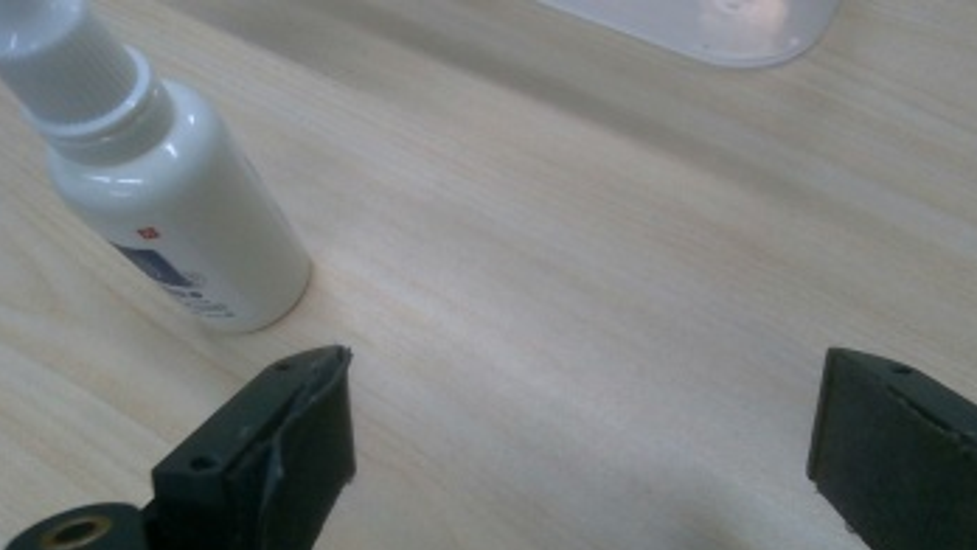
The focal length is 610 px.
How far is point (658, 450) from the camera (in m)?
0.133
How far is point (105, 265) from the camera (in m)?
0.156
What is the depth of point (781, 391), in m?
0.137
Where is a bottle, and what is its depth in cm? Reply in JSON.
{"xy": [169, 197], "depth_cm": 10.5}
